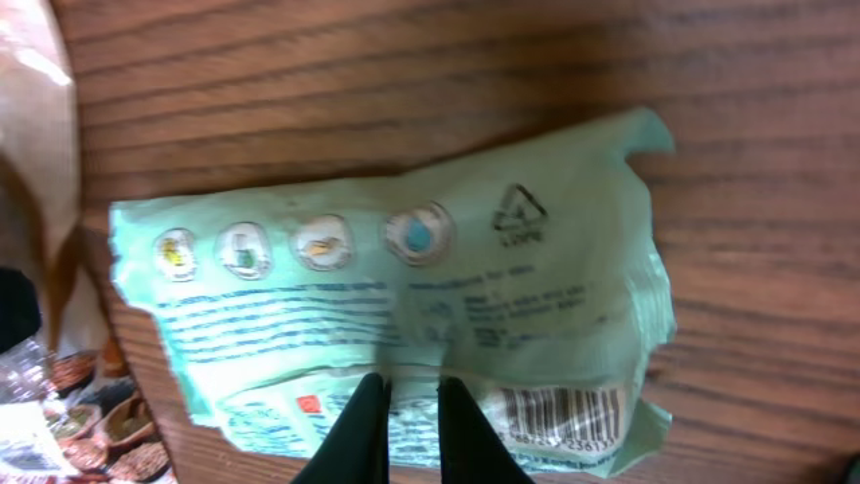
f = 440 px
- Should a rope on the barcode be pulled leftwards to centre it in the frame?
- yes
- Suppose a sheet of paper hides the photo's right half. Would most of the barcode be hidden?
- yes
